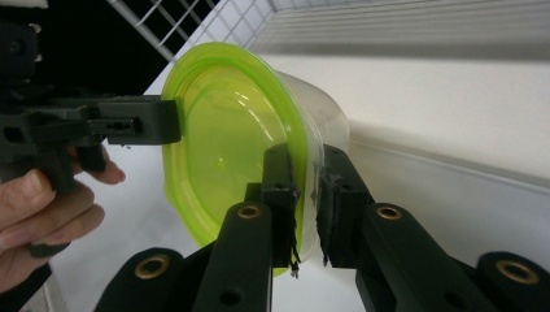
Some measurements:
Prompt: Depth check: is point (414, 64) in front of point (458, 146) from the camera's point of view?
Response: Nope.

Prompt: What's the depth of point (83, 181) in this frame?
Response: 41.7 centimetres.

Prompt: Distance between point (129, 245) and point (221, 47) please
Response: 26.3 centimetres.

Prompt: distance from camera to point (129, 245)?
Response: 29.8 centimetres.

